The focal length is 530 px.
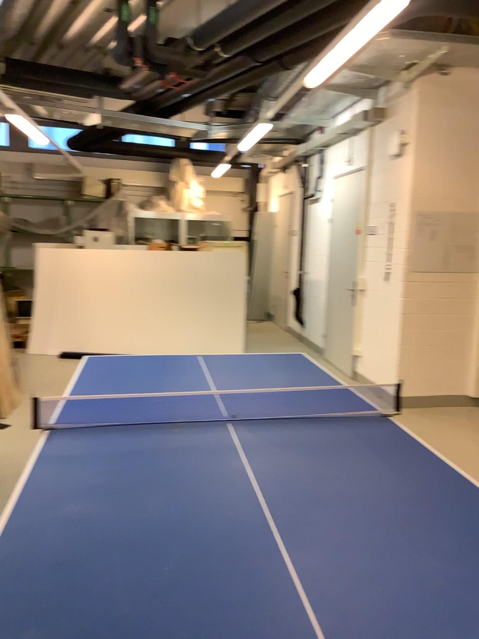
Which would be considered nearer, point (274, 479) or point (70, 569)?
point (70, 569)

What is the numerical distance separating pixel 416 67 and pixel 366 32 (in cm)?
157

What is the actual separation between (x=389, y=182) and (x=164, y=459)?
3759 millimetres

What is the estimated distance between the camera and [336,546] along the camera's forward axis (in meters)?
1.40

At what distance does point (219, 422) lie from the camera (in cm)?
227

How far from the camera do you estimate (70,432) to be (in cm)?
217

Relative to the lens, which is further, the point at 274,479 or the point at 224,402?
the point at 224,402

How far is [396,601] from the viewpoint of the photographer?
1200 mm

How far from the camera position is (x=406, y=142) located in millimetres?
4738

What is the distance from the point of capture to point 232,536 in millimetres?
1437

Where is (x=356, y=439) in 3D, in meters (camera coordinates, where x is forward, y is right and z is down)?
(2.15, 0.48, 0.51)

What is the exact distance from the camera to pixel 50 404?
221 centimetres

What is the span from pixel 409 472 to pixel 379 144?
3751mm

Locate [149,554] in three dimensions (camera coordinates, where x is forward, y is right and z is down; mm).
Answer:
(1342, -224, 610)

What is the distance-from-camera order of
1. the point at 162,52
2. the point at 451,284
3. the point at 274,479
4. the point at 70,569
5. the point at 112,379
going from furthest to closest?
the point at 451,284, the point at 162,52, the point at 112,379, the point at 274,479, the point at 70,569

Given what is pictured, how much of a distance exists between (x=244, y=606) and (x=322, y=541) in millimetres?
333

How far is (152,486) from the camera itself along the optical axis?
170 cm

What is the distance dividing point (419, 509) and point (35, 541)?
1101mm

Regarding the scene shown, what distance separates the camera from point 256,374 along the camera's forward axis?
3064 millimetres

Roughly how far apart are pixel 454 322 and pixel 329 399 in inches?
116

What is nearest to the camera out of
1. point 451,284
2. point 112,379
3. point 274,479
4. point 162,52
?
point 274,479

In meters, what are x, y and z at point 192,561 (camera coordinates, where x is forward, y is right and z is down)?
(1.32, -0.12, 0.62)

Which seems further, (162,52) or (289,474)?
(162,52)
